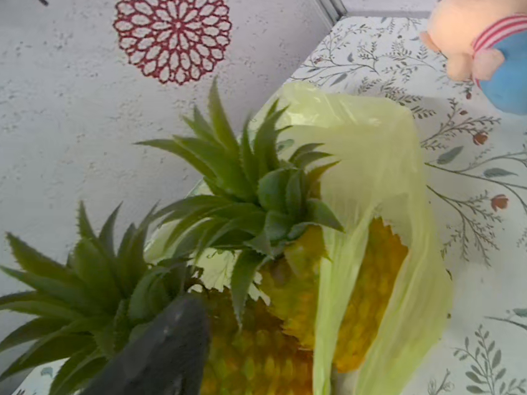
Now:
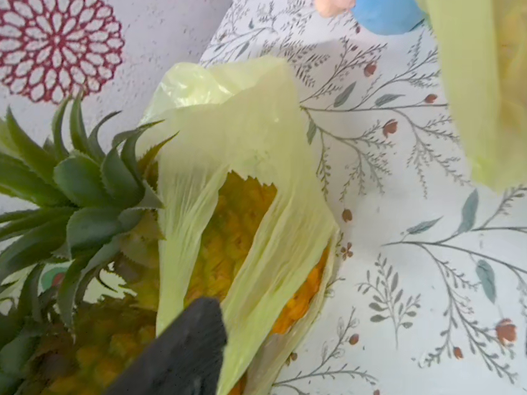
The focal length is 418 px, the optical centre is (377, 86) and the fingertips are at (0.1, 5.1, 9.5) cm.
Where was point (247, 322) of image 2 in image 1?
[391, 369]
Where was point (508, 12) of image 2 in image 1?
out of view
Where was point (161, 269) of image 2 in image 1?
[319, 286]
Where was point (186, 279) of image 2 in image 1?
[343, 304]
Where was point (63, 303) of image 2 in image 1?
[237, 291]
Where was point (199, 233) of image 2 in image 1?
[358, 263]
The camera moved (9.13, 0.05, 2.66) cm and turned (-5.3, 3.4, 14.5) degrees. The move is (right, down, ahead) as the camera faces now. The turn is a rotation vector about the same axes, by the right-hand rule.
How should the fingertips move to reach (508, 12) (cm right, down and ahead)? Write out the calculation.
In image 1: out of view, so can't triangulate
Depth: about 19.0 cm
Right of the camera: about 5.9 cm
Down from the camera: about -3.1 cm
From the fingertips = (right, down, depth) - fingertips = (5.9, -3.1, 19.0) - (0.1, 5.1, 9.5) = (5.8, -8.2, 9.5) cm
Would the fingertips close on that exact spot? no
